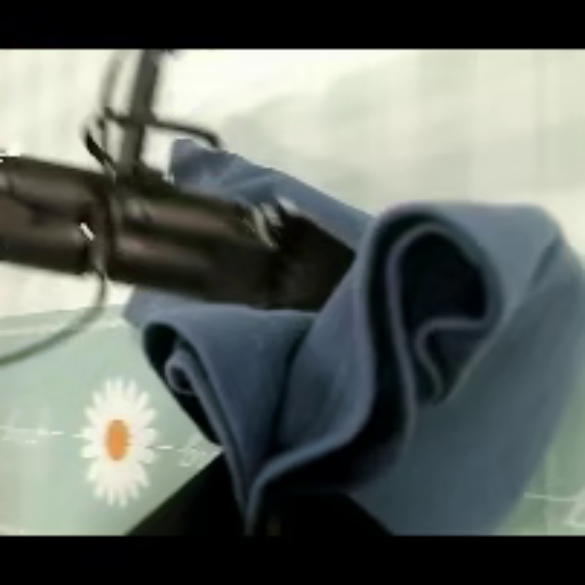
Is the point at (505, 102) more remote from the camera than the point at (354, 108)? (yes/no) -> no
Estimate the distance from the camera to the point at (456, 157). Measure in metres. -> Its depth is about 0.439 m.
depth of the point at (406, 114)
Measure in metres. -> Somewhere near 0.467 m.
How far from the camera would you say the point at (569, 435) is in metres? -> Close to 0.366 m.
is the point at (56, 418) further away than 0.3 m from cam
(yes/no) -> yes
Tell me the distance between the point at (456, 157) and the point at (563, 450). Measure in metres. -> It's about 0.191 m.
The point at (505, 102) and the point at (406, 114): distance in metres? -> I'd say 0.068 m.
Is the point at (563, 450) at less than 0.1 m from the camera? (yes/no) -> no
